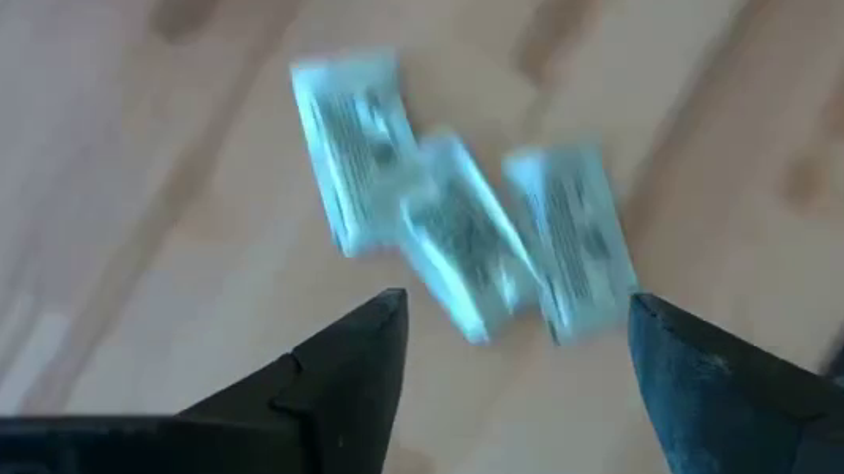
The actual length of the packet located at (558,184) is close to 6 centimetres.
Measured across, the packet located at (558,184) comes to 3 centimetres.
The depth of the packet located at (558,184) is 17 centimetres.
